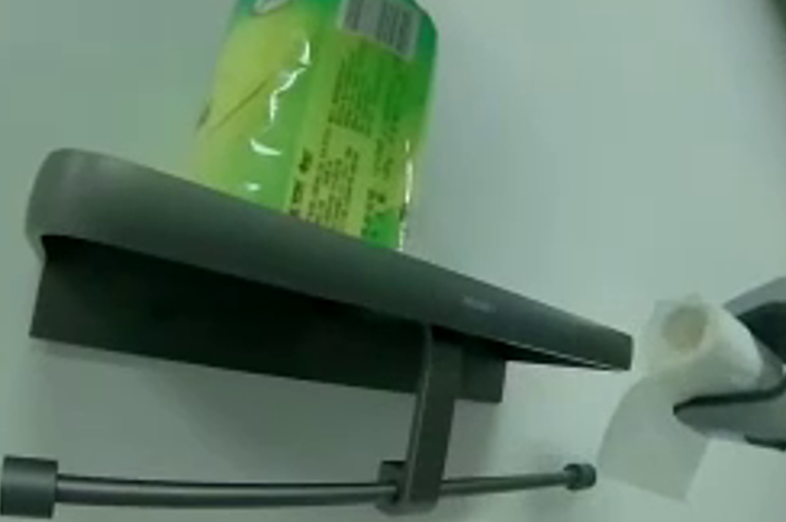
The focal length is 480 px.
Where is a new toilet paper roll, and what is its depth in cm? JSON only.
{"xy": [314, 104], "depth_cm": 14.9}
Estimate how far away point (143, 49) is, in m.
0.193
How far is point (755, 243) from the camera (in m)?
0.727
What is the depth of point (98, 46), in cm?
18.1
